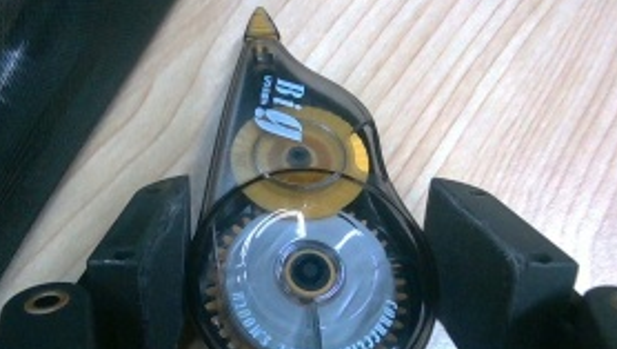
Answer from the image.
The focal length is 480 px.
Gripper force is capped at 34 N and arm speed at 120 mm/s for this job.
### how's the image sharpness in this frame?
A bit soft and low-res

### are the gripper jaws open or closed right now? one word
Open

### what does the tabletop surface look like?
It has a light wood grain with streaks running diagonally.

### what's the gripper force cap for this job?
34 N

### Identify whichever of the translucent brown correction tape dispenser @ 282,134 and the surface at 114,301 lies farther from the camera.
the translucent brown correction tape dispenser @ 282,134

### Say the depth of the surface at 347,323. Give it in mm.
approximately 84 mm

